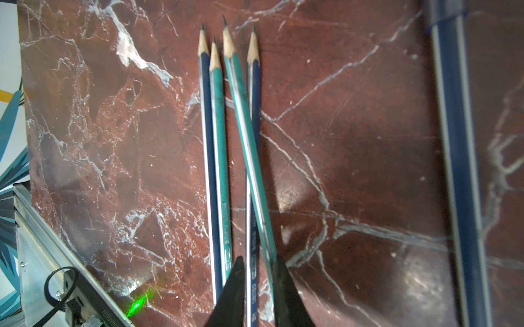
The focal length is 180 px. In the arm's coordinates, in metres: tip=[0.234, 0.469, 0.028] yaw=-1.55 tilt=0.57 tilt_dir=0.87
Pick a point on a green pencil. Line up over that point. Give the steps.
Green pencil: pixel (253, 173)
Where the gripper would land: (262, 261)
Gap right in the picture ≈ -0.004 m
Gap up in the picture ≈ 0.045 m
Picture right, in the arm's axes = (cos(yaw), sin(yaw)) = (cos(-1.55), sin(-1.55)) = (0.021, -1.000)
Picture up, in the arm's axes = (-sin(yaw), cos(yaw)) = (1.000, 0.021)
Move = gap right × picture right + gap up × picture up = -0.004 × (0.021, -1.000) + 0.045 × (1.000, 0.021) = (0.045, 0.005) m
Goal = tip + move = (0.234, 0.469) + (0.045, 0.005) = (0.279, 0.474) m
Length of the move = √(0.045² + 0.005²) = 0.045 m
Lined up already (within 0.02 m)? 0.045 ≥ 0.02, so no
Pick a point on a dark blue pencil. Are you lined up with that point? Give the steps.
Dark blue pencil: pixel (204, 58)
Where the gripper would land: (262, 261)
Gap right in the picture ≈ -0.037 m
Gap up in the picture ≈ 0.104 m
Picture right, in the arm's axes = (cos(yaw), sin(yaw)) = (cos(-1.55), sin(-1.55)) = (0.021, -1.000)
Picture up, in the arm's axes = (-sin(yaw), cos(yaw)) = (1.000, 0.021)
Move = gap right × picture right + gap up × picture up = -0.037 × (0.021, -1.000) + 0.104 × (1.000, 0.021) = (0.103, 0.039) m
Goal = tip + move = (0.234, 0.469) + (0.103, 0.039) = (0.337, 0.508) m
Length of the move = √(0.103² + 0.039²) = 0.110 m
Lined up (within 0.02 m)? 0.110 ≥ 0.02, so no
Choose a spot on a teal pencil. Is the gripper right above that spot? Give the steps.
Teal pencil: pixel (215, 69)
Where the gripper would land: (262, 261)
Gap right in the picture ≈ -0.029 m
Gap up in the picture ≈ 0.097 m
Picture right, in the arm's axes = (cos(yaw), sin(yaw)) = (cos(-1.55), sin(-1.55)) = (0.021, -1.000)
Picture up, in the arm's axes = (-sin(yaw), cos(yaw)) = (1.000, 0.021)
Move = gap right × picture right + gap up × picture up = -0.029 × (0.021, -1.000) + 0.097 × (1.000, 0.021) = (0.096, 0.031) m
Goal = tip + move = (0.234, 0.469) + (0.096, 0.031) = (0.330, 0.500) m
Length of the move = √(0.096² + 0.031²) = 0.101 m
Lined up (within 0.02 m)? 0.101 ≥ 0.02, so no
